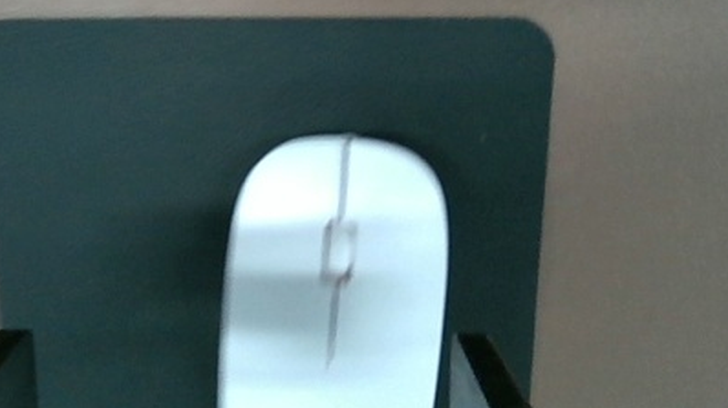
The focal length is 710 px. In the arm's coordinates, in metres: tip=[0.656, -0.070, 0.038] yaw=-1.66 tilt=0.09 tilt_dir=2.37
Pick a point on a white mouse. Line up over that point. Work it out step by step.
White mouse: at (335, 315)
Where the gripper would land: (254, 321)
Offset right in the image ≈ 0.022 m
Offset up in the image ≈ 0.002 m
Image right, in the arm's axes = (cos(yaw), sin(yaw)) = (cos(-1.66), sin(-1.66)) = (-0.089, -0.996)
Image up, in the arm's axes = (-sin(yaw), cos(yaw)) = (0.996, -0.089)
Move = offset right × image right + offset up × image up = 0.022 × (-0.089, -0.996) + 0.002 × (0.996, -0.089) = (0.000, -0.022) m
New position = tip + move = (0.656, -0.070) + (0.000, -0.022) = (0.656, -0.092) m
Distance to move = √(0.000² + (-0.022)²) = 0.022 m
Lined up already (within 0.02 m)? 0.022 ≥ 0.02, so no
